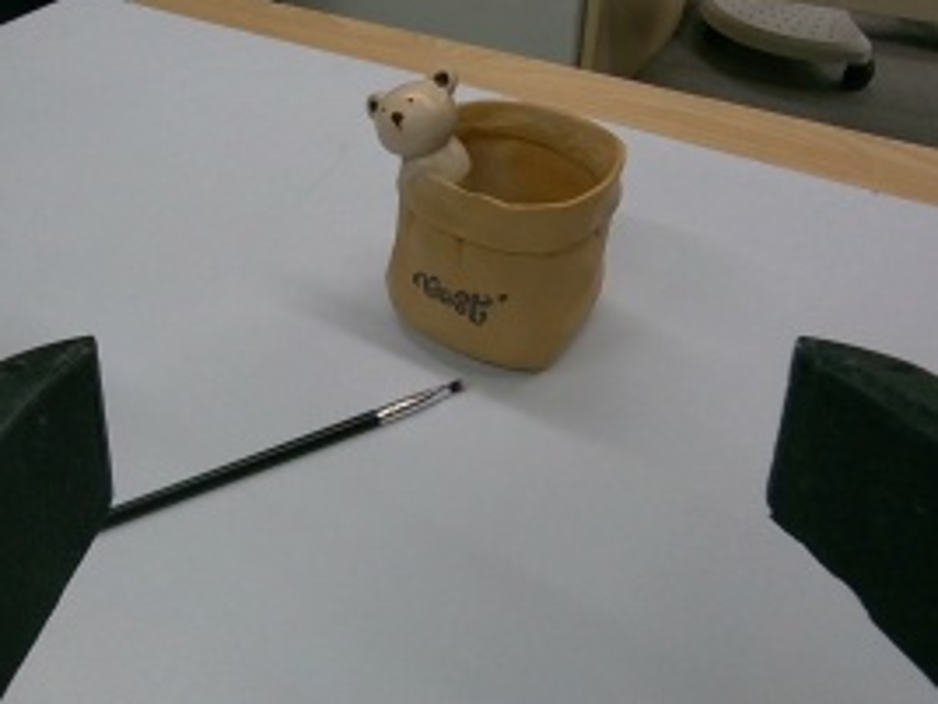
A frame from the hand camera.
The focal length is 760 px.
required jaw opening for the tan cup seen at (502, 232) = 0.072 meters.
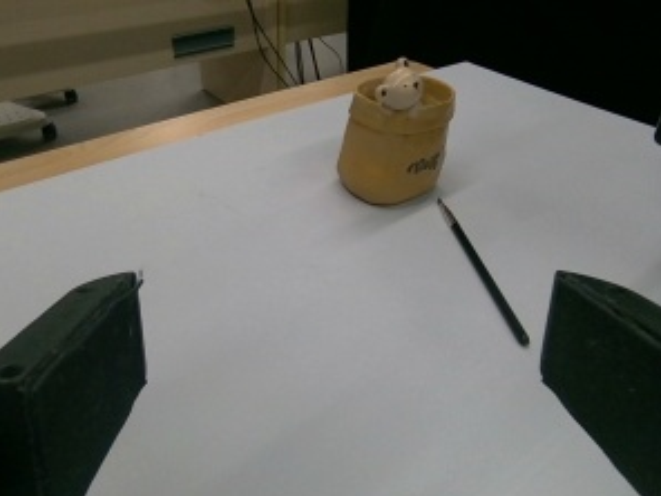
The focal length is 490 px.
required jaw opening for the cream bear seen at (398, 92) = 0.028 meters.
